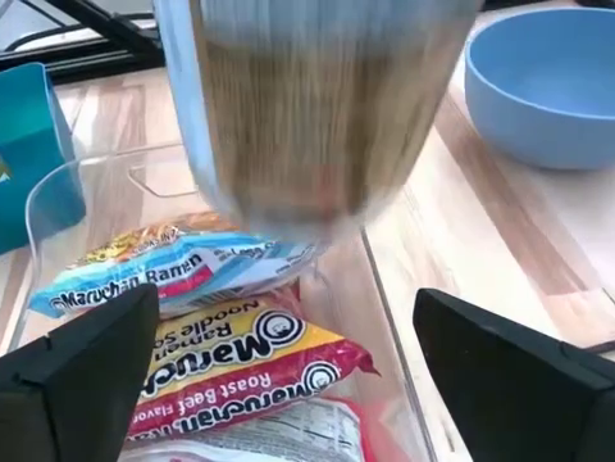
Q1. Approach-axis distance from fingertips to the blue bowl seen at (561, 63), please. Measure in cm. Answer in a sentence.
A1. The approach-axis offset between the TCP and the blue bowl seen at (561, 63) is 27.6 cm.

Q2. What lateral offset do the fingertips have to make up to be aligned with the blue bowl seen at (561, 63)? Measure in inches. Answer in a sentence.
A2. Measured left/right from the fingertips, the blue bowl seen at (561, 63) sits 9.8 in to the right.

